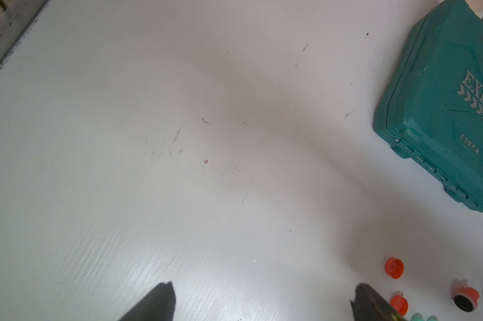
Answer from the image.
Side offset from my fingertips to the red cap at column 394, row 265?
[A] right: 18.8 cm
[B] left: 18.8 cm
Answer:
A
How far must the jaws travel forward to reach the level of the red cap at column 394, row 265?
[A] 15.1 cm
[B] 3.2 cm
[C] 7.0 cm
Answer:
A
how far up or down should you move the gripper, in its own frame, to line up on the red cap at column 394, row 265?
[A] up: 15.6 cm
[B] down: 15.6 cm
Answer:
B
